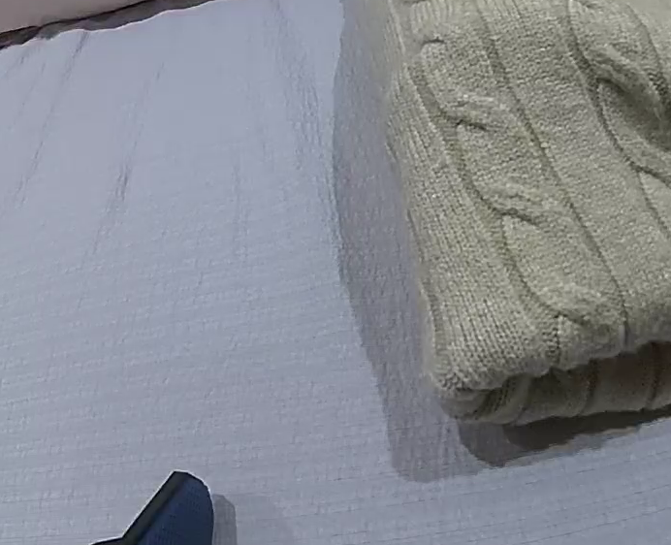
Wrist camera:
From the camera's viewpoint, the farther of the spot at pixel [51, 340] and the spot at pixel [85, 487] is the spot at pixel [51, 340].
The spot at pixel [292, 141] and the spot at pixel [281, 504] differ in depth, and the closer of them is the spot at pixel [281, 504].
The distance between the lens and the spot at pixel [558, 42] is 10.0 cm.
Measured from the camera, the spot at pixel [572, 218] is 9.4 cm away.
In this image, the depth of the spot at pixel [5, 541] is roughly 11.3 cm.
